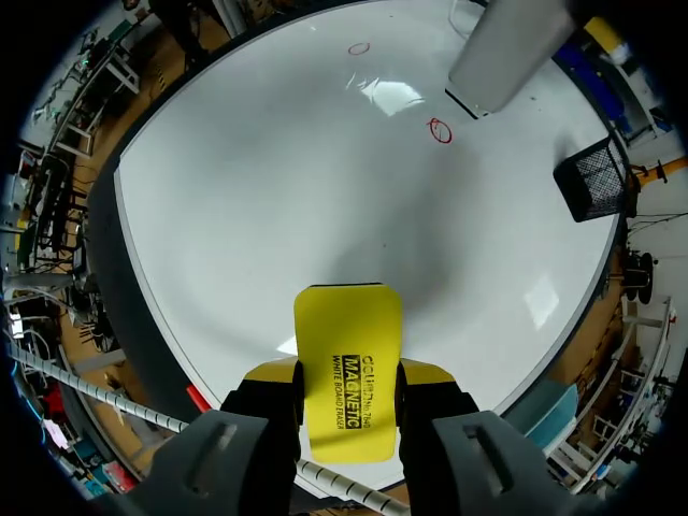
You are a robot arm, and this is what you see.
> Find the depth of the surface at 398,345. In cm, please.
9.3 cm
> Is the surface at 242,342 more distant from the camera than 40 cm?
no
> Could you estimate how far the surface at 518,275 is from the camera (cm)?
17.1 cm
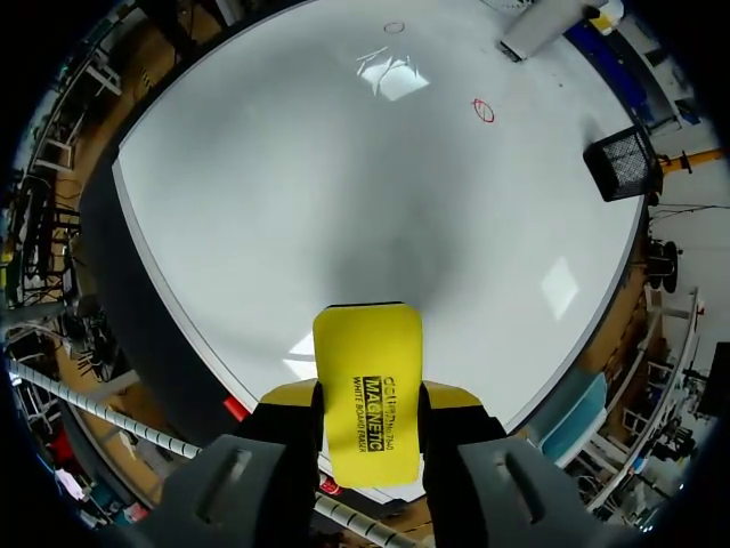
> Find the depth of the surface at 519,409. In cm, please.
19.1 cm
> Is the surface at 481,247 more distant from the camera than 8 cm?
yes
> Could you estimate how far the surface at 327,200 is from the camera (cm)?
17.0 cm
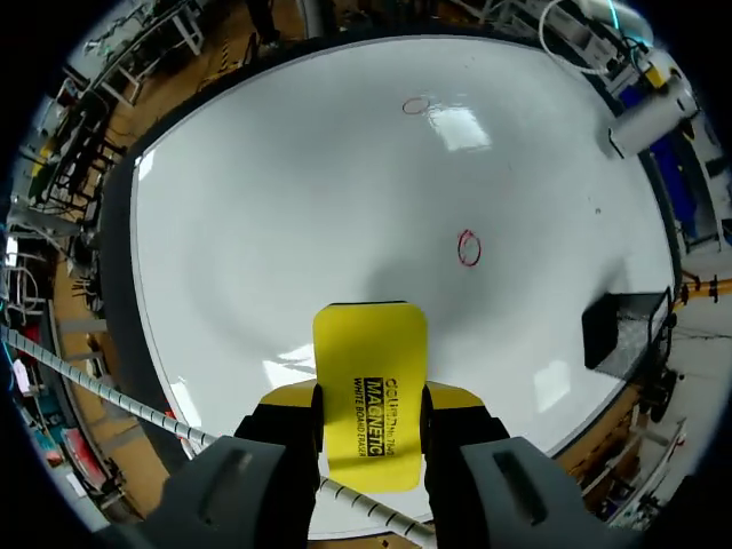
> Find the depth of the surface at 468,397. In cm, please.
8.1 cm
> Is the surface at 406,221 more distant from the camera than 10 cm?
yes
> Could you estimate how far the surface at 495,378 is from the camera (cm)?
18.2 cm
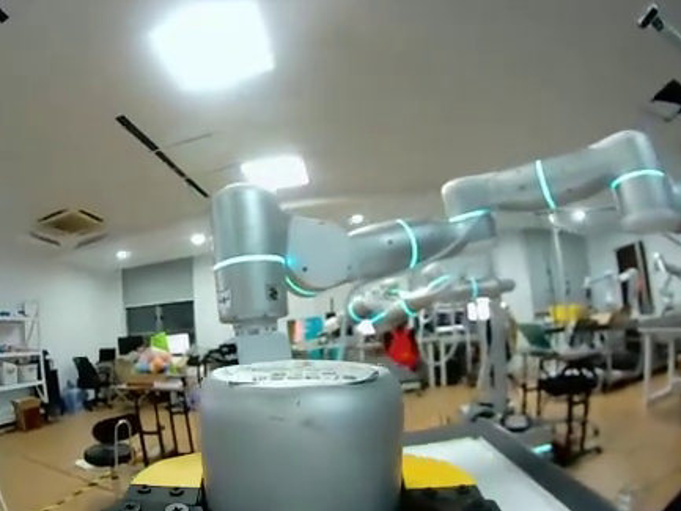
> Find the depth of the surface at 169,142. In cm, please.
240.7 cm
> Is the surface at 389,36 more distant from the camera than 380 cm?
no
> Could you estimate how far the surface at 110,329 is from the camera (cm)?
459.9 cm
